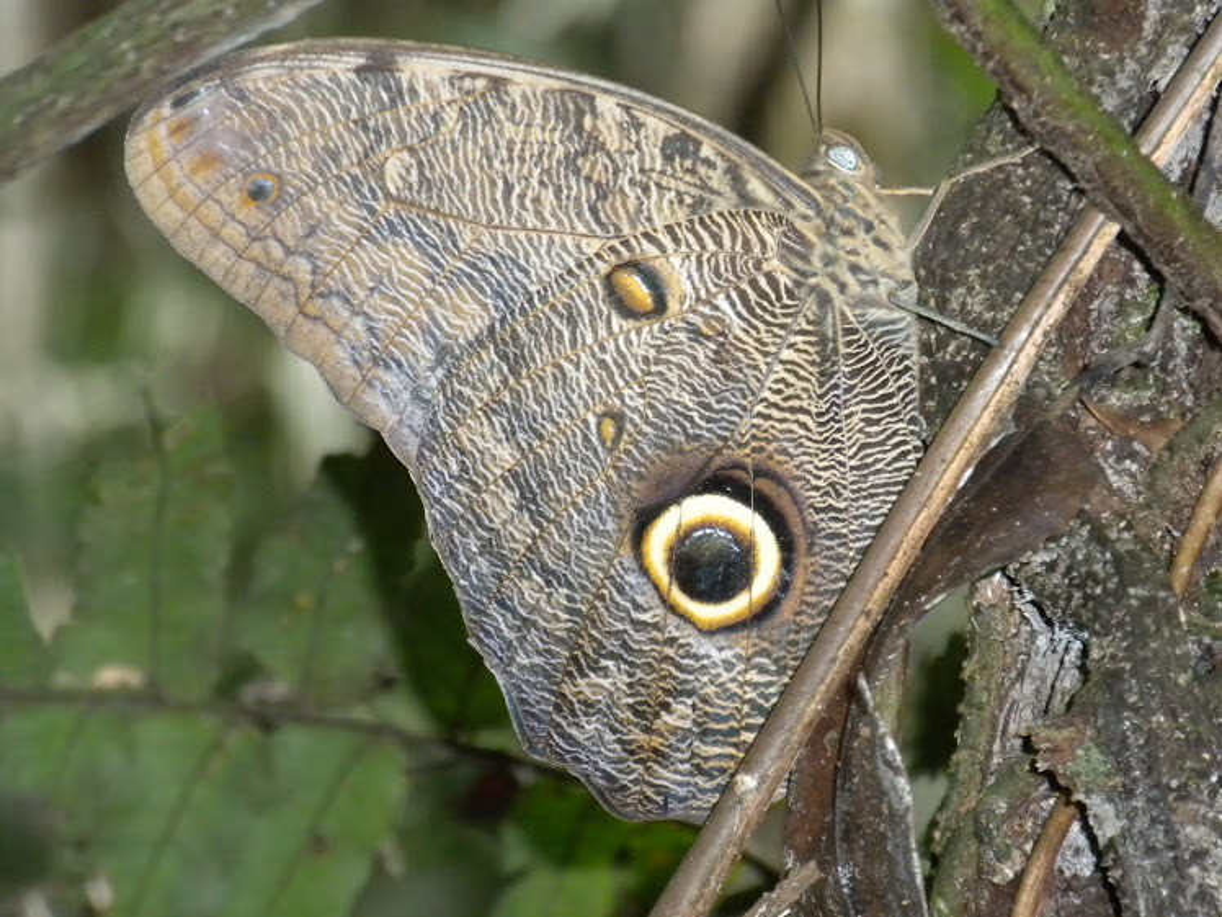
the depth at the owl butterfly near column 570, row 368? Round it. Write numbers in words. nineteen centimetres
